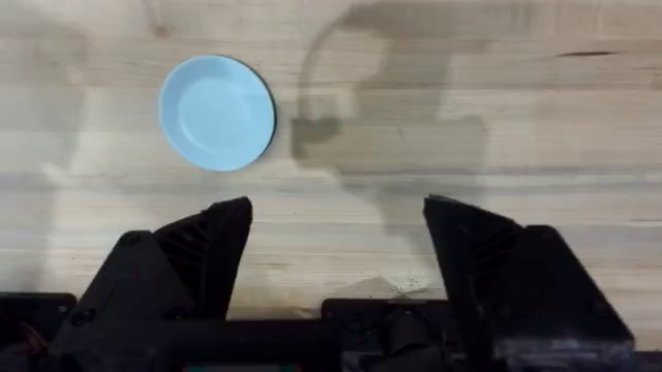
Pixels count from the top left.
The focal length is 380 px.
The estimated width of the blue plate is 11.7 centimeters.
